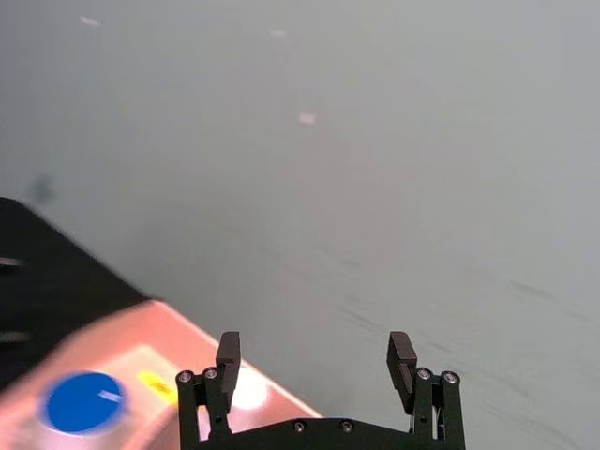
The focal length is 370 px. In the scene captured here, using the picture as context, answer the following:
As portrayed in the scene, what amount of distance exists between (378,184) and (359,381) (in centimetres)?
25.3

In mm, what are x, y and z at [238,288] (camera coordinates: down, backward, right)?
(92, -539, -86)

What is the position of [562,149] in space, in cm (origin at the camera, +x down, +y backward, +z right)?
(-7.3, -35.2, 25.5)

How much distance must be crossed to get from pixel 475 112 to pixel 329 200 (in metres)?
0.187

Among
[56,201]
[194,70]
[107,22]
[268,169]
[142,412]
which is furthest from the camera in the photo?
[56,201]

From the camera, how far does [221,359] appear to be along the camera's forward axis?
15.0cm

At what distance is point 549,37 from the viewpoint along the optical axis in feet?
1.129

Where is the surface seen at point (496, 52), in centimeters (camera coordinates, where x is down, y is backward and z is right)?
(-17.3, -36.4, 19.8)

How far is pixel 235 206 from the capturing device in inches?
20.60

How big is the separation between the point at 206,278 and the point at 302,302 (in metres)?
0.161

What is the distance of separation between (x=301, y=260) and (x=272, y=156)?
14.3 cm

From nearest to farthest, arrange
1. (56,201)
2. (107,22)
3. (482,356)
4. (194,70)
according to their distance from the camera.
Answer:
(482,356) → (194,70) → (107,22) → (56,201)

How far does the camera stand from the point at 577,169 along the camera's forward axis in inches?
13.72

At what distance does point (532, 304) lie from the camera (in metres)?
0.379

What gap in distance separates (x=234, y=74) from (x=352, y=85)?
0.167 meters

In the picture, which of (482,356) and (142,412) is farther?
(482,356)

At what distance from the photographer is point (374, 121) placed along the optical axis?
42.5 centimetres

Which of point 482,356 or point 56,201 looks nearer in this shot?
point 482,356

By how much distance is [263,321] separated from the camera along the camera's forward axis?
0.526 m

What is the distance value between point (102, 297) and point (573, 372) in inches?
24.28

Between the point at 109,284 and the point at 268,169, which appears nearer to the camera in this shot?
the point at 268,169

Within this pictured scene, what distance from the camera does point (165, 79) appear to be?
549 mm

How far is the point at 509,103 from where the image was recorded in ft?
1.199
